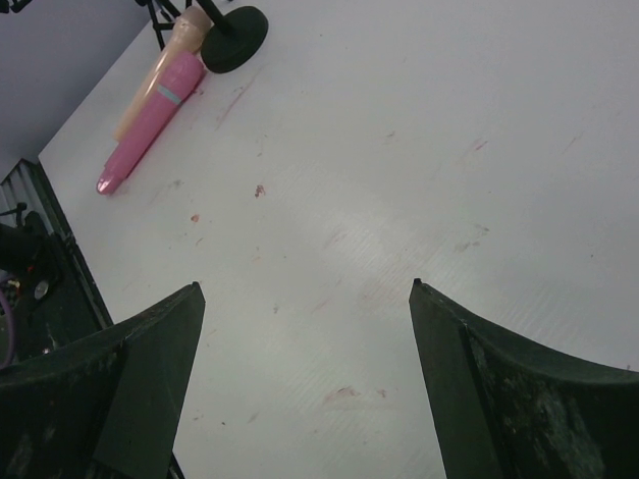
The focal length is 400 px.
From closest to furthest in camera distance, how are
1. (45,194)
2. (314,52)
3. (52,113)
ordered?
(314,52)
(45,194)
(52,113)

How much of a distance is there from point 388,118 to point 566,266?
0.688 ft

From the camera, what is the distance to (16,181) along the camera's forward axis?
0.765m

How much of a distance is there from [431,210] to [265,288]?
0.559 feet

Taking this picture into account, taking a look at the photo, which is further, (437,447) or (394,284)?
(394,284)

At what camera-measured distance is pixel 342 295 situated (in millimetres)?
344

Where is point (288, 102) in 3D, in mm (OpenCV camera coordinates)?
(-36, -162, 474)

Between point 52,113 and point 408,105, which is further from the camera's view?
point 52,113

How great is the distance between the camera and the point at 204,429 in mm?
358

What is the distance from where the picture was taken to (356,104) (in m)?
0.421

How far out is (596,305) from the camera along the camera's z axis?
25.4 cm

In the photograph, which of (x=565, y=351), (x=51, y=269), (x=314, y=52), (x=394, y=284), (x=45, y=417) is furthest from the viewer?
(x=51, y=269)

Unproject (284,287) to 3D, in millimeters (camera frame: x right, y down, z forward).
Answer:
(-32, 45, 375)

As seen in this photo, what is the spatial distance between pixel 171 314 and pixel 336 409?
228 millimetres

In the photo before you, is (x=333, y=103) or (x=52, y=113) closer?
(x=333, y=103)

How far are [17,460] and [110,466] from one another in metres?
0.026

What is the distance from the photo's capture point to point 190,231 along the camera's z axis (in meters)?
0.469

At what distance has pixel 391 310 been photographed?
0.318m

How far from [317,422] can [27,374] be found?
27.5 cm

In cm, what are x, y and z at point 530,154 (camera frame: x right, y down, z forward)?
(16.6, -6.7, 31.2)

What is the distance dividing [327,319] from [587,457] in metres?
0.290

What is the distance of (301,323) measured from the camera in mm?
353

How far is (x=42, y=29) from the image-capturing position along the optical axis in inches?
27.73
